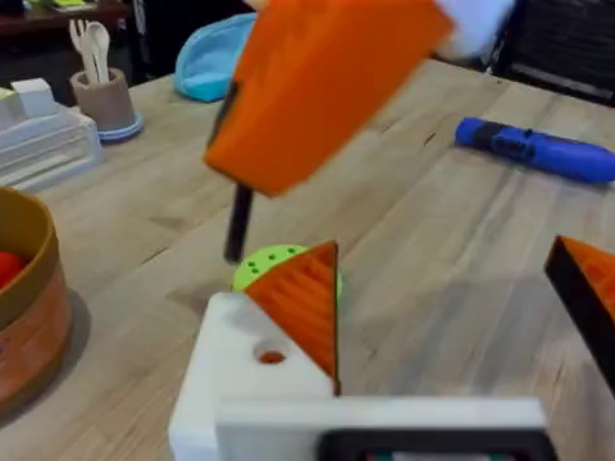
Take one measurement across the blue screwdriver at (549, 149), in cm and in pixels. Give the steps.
Actual span ~ 4.4 cm
Edge pixels: (544, 171), (553, 136)
Span in the image = sqrt((553 - 544)**2 + (171 - 136)**2) = 36 px
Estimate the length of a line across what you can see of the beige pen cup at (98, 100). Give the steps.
Actual span ~ 5.7 cm
Edge pixels: (79, 106), (129, 92)
Span in the image = sqrt((129 - 79)**2 + (106 - 92)**2) = 52 px
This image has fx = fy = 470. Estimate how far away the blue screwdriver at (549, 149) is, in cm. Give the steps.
Distance from the camera = focal length * actual span / span in the image = 470 * 4.4 / 36 = 57.4 cm
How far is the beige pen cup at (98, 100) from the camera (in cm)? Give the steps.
Distance from the camera = focal length * actual span / span in the image = 470 * 5.7 / 52 = 51.5 cm
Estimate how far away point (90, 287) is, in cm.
37.8
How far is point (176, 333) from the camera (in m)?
0.35
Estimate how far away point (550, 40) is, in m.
1.53
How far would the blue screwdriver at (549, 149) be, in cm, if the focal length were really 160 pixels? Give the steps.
Distance from the camera = focal length * actual span / span in the image = 160 * 4.4 / 36 = 19.6 cm
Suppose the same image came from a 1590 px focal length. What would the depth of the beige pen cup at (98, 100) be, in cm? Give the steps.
Distance from the camera = focal length * actual span / span in the image = 1590 * 5.7 / 52 = 174.3 cm
